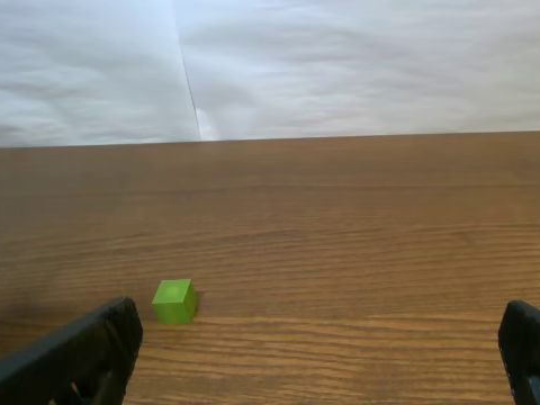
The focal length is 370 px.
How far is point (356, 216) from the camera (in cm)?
43.8
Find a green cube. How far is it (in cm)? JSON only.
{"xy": [176, 297], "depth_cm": 30.9}
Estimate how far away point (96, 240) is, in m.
0.422
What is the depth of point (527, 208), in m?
0.434
